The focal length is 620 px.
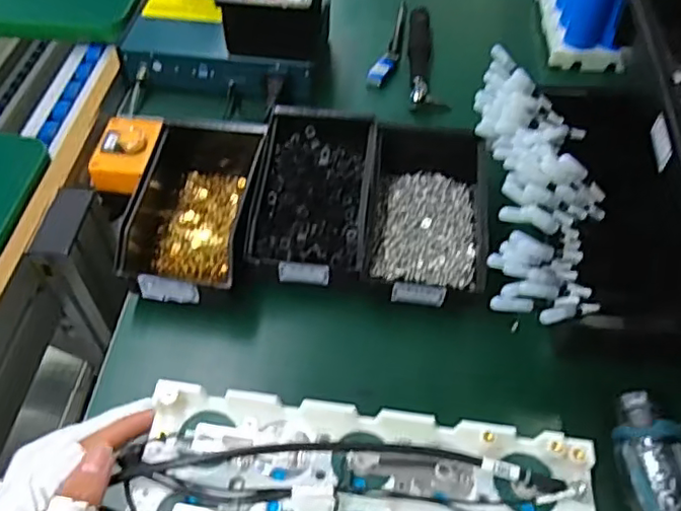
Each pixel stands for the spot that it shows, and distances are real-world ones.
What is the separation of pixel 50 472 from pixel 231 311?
0.816ft

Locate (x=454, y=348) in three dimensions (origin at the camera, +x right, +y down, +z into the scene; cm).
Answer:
(10.1, 8.3, 56.2)

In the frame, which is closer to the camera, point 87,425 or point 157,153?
point 87,425

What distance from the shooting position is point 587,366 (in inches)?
20.73

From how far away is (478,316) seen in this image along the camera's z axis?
1.840 feet

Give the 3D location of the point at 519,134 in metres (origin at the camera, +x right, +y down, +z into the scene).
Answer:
(0.151, -0.103, 0.530)

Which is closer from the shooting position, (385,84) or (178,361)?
(178,361)

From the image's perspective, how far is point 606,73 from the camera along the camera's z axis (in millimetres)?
782

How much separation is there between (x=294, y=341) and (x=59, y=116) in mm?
402

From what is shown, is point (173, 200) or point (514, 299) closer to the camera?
point (514, 299)

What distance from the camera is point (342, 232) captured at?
0.563 m

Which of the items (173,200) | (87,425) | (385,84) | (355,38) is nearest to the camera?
(87,425)

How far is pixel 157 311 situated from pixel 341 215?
0.611 ft

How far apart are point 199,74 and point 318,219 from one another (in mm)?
275

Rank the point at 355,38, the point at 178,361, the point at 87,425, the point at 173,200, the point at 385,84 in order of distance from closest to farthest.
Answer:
the point at 87,425, the point at 178,361, the point at 173,200, the point at 385,84, the point at 355,38

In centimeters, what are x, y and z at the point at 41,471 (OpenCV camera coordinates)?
(-15.3, 11.1, 31.2)

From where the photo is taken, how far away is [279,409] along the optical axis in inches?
13.45

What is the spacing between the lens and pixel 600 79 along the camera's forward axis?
786mm

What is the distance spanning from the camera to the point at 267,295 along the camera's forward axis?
21.81 inches

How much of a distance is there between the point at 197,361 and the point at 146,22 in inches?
17.60

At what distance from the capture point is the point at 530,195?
0.464m

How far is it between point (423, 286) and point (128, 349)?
0.855 ft

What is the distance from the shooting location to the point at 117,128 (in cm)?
63.6
